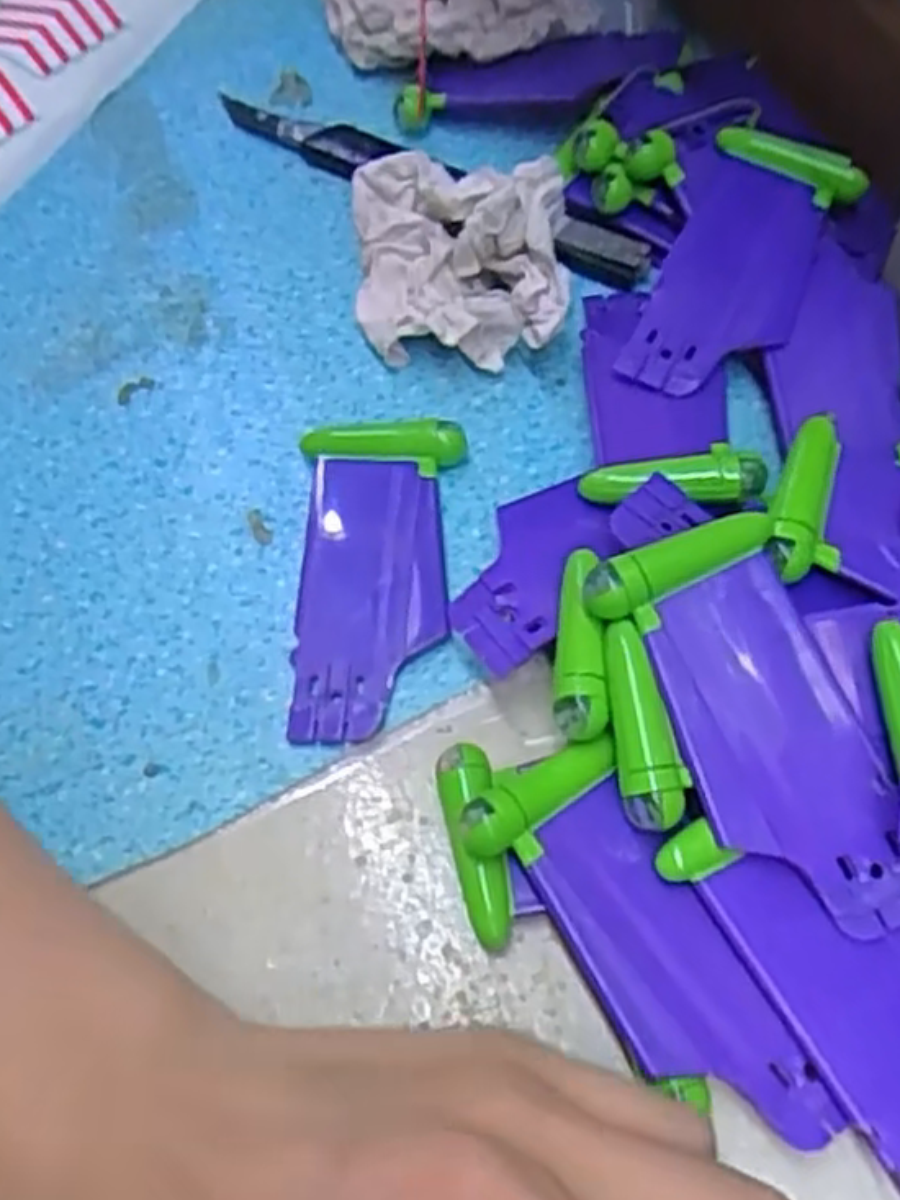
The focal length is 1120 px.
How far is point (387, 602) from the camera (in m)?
0.278
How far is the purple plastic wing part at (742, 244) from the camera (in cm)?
30.7
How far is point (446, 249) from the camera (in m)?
0.294
